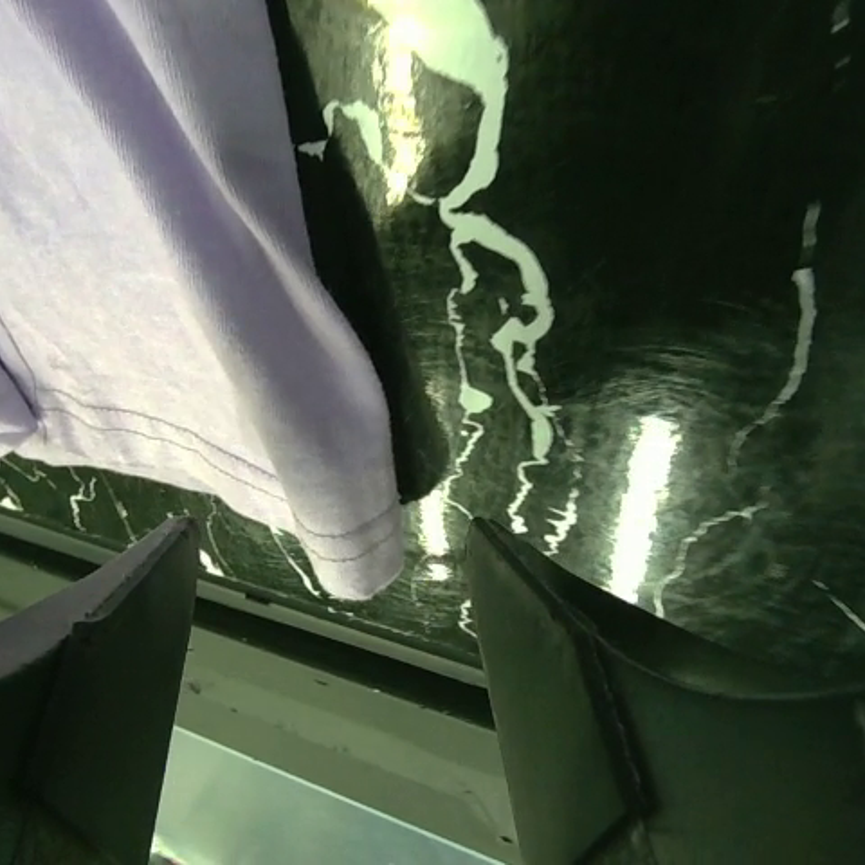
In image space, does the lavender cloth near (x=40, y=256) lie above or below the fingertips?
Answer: In the photo, the lavender cloth near (x=40, y=256) is above the fingertips.
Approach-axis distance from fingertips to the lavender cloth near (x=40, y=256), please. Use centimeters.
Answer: Approximately 5.8cm.
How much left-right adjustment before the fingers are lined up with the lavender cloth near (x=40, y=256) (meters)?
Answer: Something like 0.068m left.
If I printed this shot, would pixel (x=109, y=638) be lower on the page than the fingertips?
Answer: Yes.
